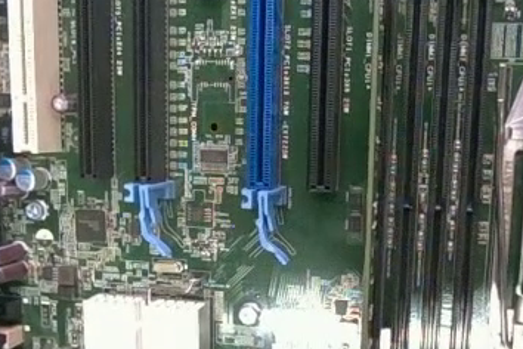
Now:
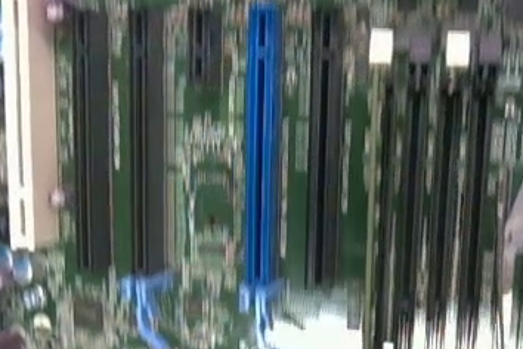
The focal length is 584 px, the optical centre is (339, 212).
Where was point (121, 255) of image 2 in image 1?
[124, 161]
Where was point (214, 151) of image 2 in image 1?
[216, 57]
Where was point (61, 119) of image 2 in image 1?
[63, 27]
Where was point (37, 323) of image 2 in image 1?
[40, 235]
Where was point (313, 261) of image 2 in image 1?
[315, 163]
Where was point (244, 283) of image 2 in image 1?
[246, 189]
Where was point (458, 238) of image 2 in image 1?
[459, 136]
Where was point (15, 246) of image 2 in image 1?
[18, 150]
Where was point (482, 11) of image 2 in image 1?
out of view
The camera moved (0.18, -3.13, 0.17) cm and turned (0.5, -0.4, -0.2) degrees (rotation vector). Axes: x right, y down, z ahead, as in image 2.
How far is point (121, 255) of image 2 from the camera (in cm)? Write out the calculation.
Same point in image 1: (124, 161)
Lens distortion: small
Corrected for the turn = (124, 161) rotated by (-0.5, 0.4, 0.2) degrees = (129, 166)
Disparity in y = 166 - 255 = -89 px
Pixels from centre = 166 - 212 = -46 px
Depth = (focal length * move down - pixels from centre * move ahead) / disparity = (584 * (-3.13) - (-46) * 0.17) / (-89) = (-1827.92 - (-7.82)) / (-89) = -1820.1 / (-89) = 20.5 cm
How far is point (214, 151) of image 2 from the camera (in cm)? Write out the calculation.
Same point in image 1: (216, 57)
Lens distortion: small
Corrected for the turn = (216, 57) rotated by (-0.5, 0.4, 0.2) degrees = (221, 62)
Disparity in y = 62 - 151 = -89 px
Pixels from centre = 62 - 212 = -150 px
Depth = (focal length * move down - pixels from centre * move ahead) / disparity = (584 * (-3.13) - (-150) * 0.17) / (-89) = (-1827.92 - (-25.5)) / (-89) = -1802.42 / (-89) = 20.3 cm
